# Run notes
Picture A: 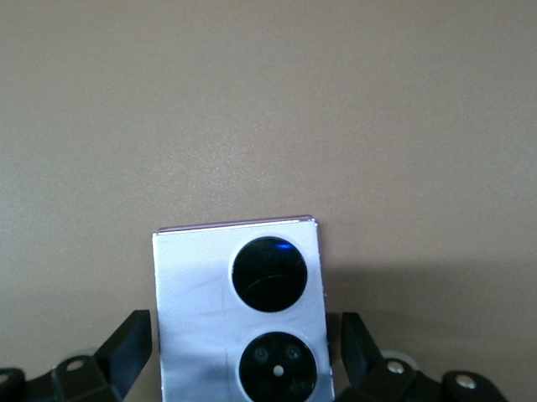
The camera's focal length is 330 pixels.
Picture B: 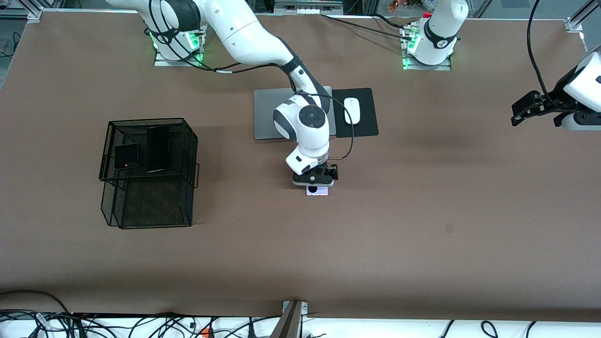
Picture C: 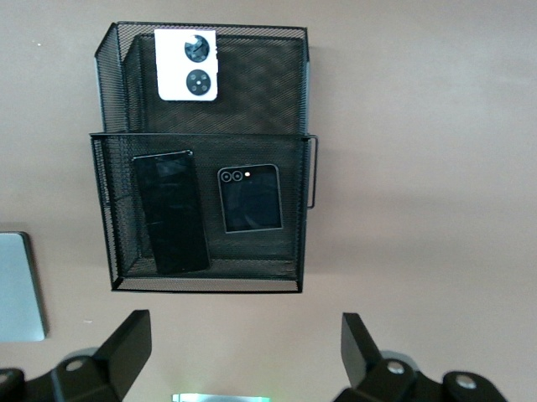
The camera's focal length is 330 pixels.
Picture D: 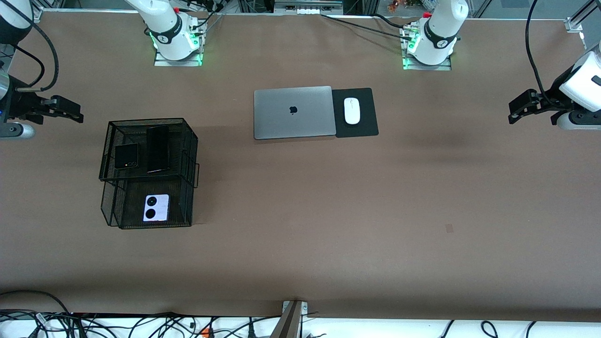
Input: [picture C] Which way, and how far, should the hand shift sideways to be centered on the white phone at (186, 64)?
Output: left by 9.2 cm
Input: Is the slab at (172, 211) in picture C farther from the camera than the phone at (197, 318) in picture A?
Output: yes
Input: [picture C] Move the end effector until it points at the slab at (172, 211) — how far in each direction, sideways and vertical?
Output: left by 10.7 cm, up by 2.1 cm
